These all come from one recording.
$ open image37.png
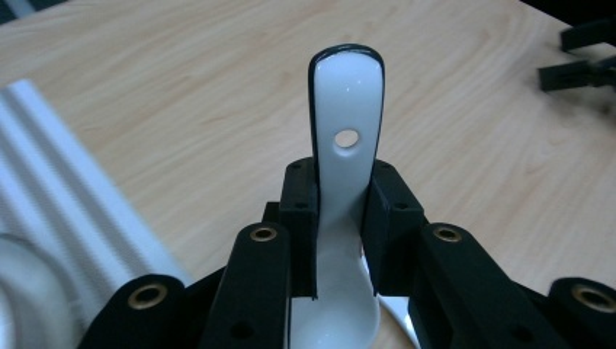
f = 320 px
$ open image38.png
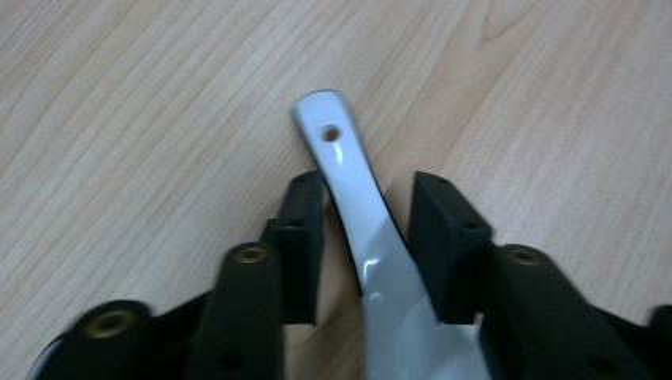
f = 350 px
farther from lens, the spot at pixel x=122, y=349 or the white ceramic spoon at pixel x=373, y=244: the white ceramic spoon at pixel x=373, y=244
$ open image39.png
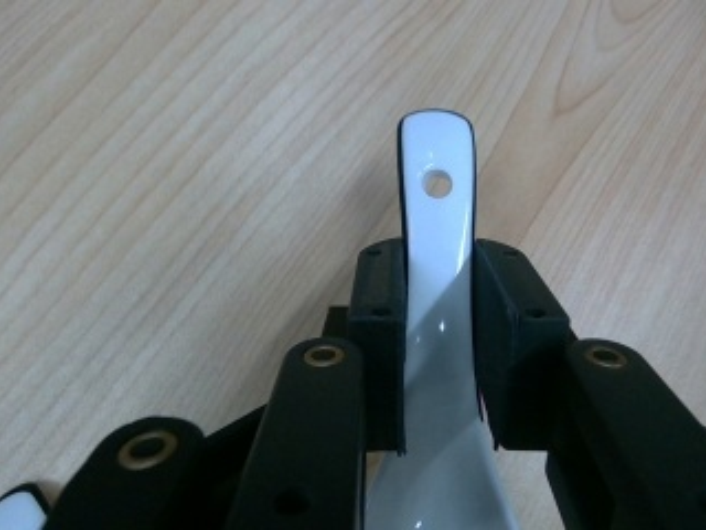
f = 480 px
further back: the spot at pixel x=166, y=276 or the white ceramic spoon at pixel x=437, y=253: the spot at pixel x=166, y=276
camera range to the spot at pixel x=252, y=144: 14.0 cm
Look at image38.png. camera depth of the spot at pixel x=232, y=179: 11.5 cm
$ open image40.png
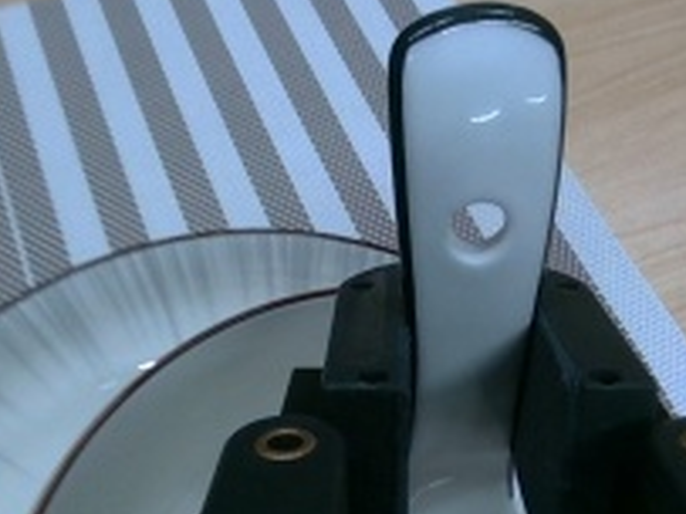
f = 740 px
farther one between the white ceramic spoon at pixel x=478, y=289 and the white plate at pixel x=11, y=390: the white plate
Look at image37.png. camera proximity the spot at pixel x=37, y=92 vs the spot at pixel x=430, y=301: the spot at pixel x=430, y=301
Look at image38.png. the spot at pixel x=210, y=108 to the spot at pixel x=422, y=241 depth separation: 3.5 cm
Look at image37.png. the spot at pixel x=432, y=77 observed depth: 32.1 cm
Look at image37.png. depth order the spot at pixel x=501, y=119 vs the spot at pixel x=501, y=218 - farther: the spot at pixel x=501, y=119
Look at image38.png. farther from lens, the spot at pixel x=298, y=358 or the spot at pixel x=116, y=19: the spot at pixel x=116, y=19
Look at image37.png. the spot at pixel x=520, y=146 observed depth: 28.1 cm
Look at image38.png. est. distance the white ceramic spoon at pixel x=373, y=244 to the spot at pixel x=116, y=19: 13.0 cm
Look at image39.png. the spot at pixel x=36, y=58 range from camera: 14.9 cm
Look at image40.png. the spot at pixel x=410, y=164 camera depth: 8.4 cm
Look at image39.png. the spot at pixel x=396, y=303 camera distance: 8.2 cm
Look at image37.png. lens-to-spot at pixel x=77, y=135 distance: 26.3 cm
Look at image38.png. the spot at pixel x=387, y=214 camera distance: 9.4 cm
